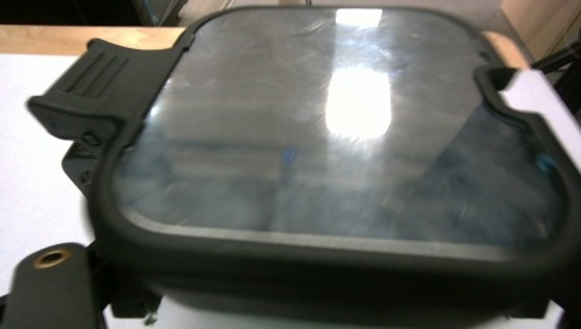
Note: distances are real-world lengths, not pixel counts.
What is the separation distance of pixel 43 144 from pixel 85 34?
196 millimetres

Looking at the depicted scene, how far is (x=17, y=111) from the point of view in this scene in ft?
0.669

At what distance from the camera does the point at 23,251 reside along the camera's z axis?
0.452 feet

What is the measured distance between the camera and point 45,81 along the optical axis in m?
0.226

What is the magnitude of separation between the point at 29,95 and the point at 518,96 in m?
0.342

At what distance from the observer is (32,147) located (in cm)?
18.2

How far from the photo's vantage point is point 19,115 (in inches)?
7.91

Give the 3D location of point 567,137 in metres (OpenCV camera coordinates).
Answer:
(0.164, -0.016, 0.175)

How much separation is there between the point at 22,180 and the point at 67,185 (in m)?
0.028

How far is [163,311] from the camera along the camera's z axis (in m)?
0.119

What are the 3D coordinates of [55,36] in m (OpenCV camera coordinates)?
(-0.251, -0.137, 0.317)

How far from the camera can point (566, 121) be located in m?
0.183

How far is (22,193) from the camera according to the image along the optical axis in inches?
6.27

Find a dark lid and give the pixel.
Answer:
(343, 137)
